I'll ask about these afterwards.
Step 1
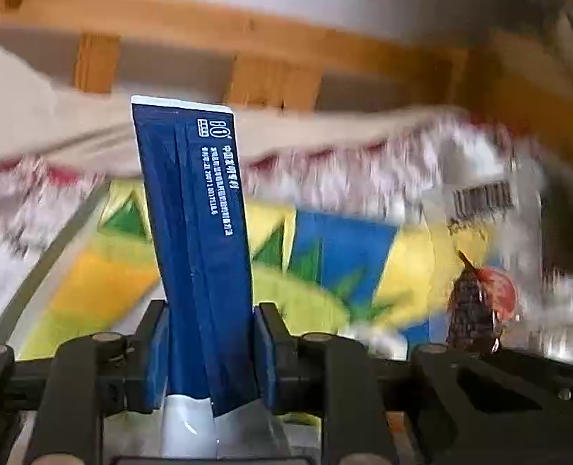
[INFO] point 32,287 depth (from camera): 318 millimeters
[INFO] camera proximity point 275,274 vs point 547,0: point 275,274
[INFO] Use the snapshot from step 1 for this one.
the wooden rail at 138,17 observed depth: 541 millimeters
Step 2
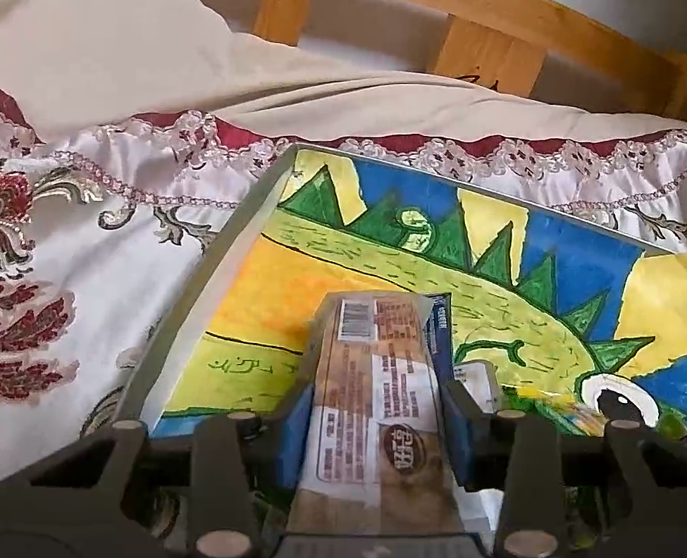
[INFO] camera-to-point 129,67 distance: 345 millimeters
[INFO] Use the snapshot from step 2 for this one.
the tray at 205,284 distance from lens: 252 millimeters
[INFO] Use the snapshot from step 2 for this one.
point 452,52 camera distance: 492 millimeters
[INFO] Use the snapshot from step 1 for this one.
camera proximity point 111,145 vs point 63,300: point 63,300
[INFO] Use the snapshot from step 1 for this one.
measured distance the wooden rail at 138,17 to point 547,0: 482 millimeters
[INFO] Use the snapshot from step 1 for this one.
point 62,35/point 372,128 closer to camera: point 62,35
